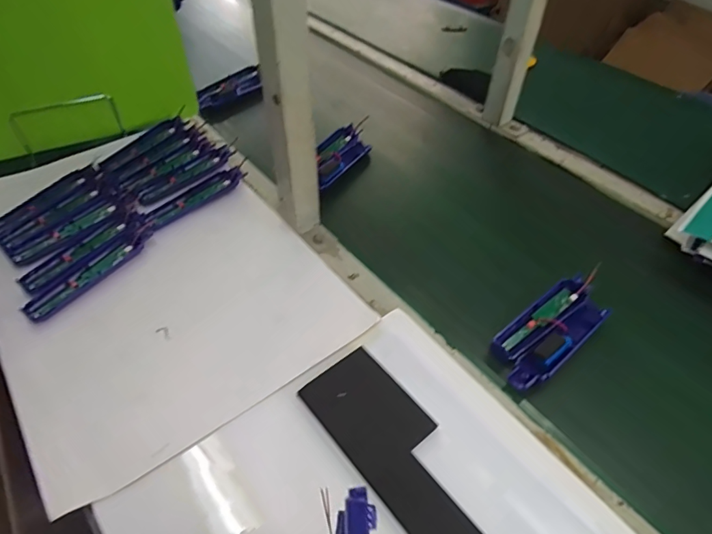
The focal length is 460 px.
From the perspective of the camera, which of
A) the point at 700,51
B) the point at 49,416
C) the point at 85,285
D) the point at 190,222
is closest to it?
the point at 49,416

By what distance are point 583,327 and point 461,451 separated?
21.9 cm

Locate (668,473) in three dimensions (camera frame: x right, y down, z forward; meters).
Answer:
(0.563, 0.372, 0.821)

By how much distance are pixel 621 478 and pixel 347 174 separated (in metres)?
0.778

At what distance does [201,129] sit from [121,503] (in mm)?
596

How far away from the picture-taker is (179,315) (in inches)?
21.44

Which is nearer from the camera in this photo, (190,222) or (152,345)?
(152,345)

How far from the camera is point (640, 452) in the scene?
0.865 metres

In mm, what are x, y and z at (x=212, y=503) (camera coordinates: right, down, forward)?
(-128, 211, 406)

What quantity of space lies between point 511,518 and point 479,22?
115.0 centimetres

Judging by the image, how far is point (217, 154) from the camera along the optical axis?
744 millimetres

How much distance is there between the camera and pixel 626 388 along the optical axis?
90.7 cm

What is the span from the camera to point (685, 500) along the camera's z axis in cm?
78.9

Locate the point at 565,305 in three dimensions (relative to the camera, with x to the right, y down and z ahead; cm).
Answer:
(26.6, 4.9, 57.9)

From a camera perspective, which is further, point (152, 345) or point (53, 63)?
point (53, 63)

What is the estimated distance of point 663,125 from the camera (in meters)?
0.945

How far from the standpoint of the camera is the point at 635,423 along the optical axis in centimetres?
88.2

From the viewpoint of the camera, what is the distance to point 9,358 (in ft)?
1.644

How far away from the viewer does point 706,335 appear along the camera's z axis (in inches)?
32.63

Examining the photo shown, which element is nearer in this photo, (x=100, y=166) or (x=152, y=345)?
(x=152, y=345)

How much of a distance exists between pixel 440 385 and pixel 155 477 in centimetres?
29.9

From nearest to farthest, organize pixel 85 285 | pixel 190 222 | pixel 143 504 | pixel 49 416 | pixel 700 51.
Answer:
pixel 143 504 < pixel 49 416 < pixel 85 285 < pixel 190 222 < pixel 700 51

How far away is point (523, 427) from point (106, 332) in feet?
1.560
